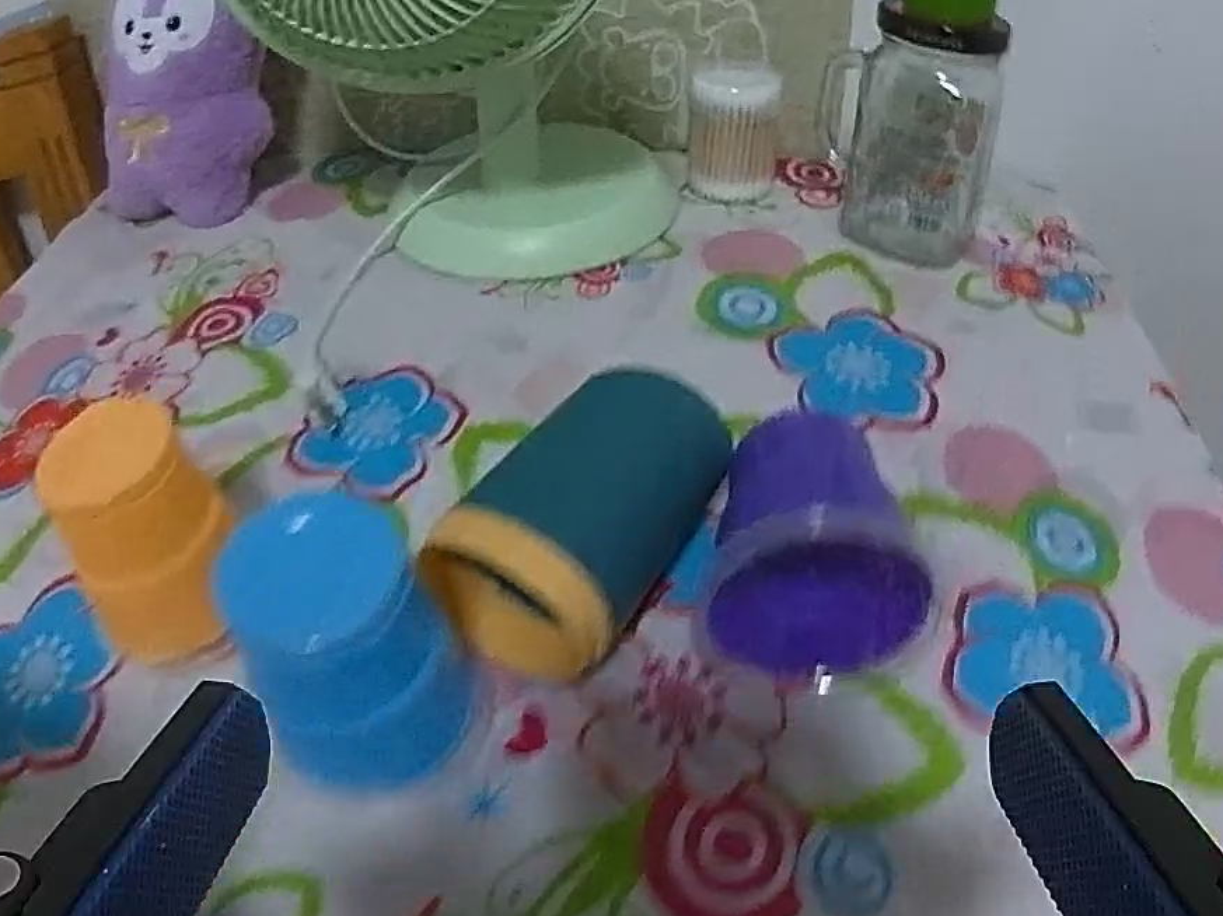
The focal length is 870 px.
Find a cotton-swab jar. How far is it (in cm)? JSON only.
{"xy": [734, 101], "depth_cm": 46.8}
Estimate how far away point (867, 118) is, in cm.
42.4
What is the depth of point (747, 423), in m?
0.364
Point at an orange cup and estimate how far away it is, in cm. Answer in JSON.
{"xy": [143, 524], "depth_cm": 23.6}
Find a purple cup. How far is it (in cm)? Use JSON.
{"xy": [820, 581], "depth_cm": 28.2}
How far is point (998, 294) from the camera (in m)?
0.440
